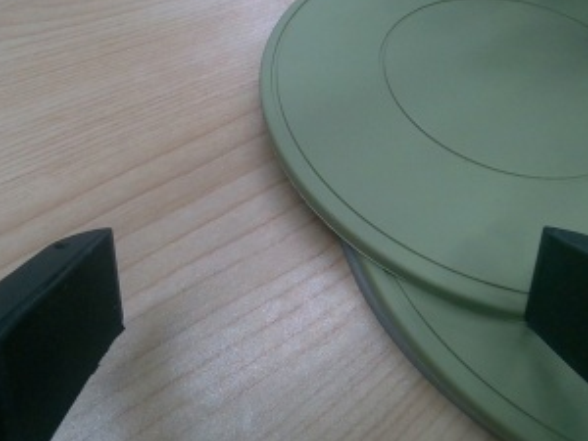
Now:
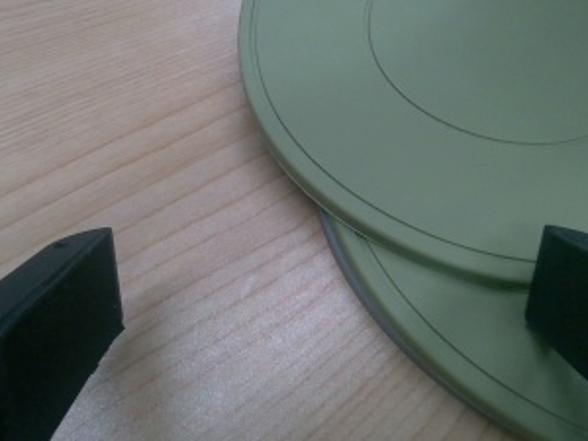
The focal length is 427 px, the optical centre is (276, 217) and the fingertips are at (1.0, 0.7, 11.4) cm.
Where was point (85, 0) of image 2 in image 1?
[107, 26]
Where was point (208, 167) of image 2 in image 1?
[231, 193]
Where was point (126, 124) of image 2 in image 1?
[150, 149]
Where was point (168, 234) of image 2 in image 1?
[193, 260]
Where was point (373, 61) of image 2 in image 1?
[387, 91]
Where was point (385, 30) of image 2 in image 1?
[404, 61]
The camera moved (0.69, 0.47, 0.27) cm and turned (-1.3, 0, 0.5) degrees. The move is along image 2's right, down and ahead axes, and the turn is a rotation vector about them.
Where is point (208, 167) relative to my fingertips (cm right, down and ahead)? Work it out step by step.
Match in image 1: (231, 193)
Lens distortion: small
Without the rotation = (231, 193) rotated by (1.3, 0, -0.5) degrees = (231, 184)
Parallax in x = 231 - 208 = 23 px
Pixels from centre = 231 - 276 = -45 px
Depth = (focal length * move right - pixels from centre * move ahead) / parallax = (427 * 0.69 - (-45) * 0.27) / 23 = (294.63 - (-12.15)) / 23 = 306.78 / 23 = 13.3 cm
Right of the camera = (x - centre x) * depth / focal length = (208 - 276) * 13.3 / 427 = -2.1 cm
Down from the camera = (y - centre y) * depth / focal length = (167 - 217) * 13.3 / 427 = -1.6 cm
Offset = (right, down, depth) - fingertips = (-2.1, -1.6, 13.3) - (1.0, 0.7, 11.4) = (-3.1, -2.3, 1.9) cm
Is that point where the fingertips would close? no
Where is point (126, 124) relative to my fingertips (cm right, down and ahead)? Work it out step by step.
Match in image 1: (150, 149)
Lens distortion: small
Without the rotation = (150, 149) rotated by (1.3, 0, -0.5) degrees = (149, 140)
Parallax in x = 149 - 126 = 23 px
Pixels from centre = 149 - 276 = -127 px
Depth = (focal length * move right - pixels from centre * move ahead) / parallax = (427 * 0.69 - (-127) * 0.27) / 23 = (294.63 - (-34.29)) / 23 = 328.92 / 23 = 14.3 cm
Right of the camera = (x - centre x) * depth / focal length = (126 - 276) * 14.3 / 427 = -5.0 cm
Down from the camera = (y - centre y) * depth / focal length = (124 - 217) * 14.3 / 427 = -3.1 cm
Offset = (right, down, depth) - fingertips = (-5.0, -3.1, 14.3) - (1.0, 0.7, 11.4) = (-6.0, -3.8, 2.9) cm
Is that point where the fingertips would close? no
